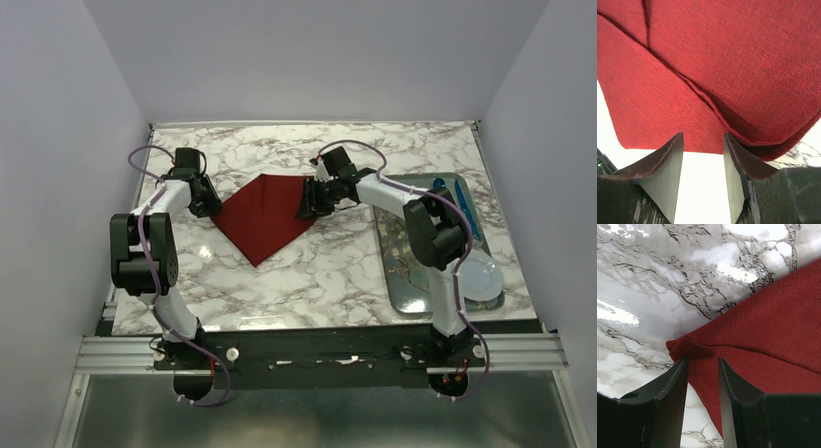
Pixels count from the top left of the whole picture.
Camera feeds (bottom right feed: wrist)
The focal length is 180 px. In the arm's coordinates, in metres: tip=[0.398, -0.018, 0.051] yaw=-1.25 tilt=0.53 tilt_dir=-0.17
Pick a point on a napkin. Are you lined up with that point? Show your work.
Napkin: at (784, 317)
Going straight down, the gripper lands at: (698, 352)
Gap right in the image ~ 0.086 m
Gap up in the image ~ 0.024 m
Image right, in the arm's axes = (cos(yaw), sin(yaw)) = (cos(-1.25), sin(-1.25)) = (0.315, -0.949)
Image up, in the arm's axes = (-sin(yaw), cos(yaw)) = (0.949, 0.315)
Move = gap right * image right + gap up * image up = 0.086 * (0.315, -0.949) + 0.024 * (0.949, 0.315) = (0.050, -0.074) m
Target = tip + move = (0.398, -0.018) + (0.050, -0.074) = (0.448, -0.092) m
Distance to move = sqrt(0.050**2 + (-0.074)**2) = 0.089 m
Lined up (within 0.02 m)? 0.089 >= 0.02, so no
